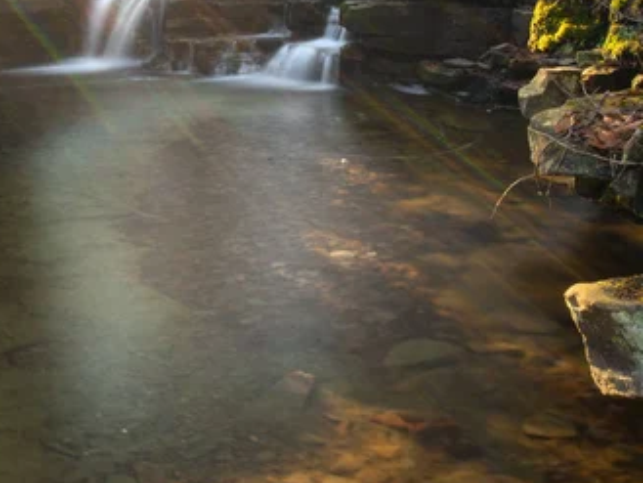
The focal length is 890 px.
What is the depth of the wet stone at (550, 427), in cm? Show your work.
Endpoints: (521, 428), (578, 428)
True size ~ 26.6 cm
Apparent size = 578 - 521 = 57 px
Distance from the camera = focal length * true size / apparent size = 890 * 26.6 / 57 = 415.3 cm
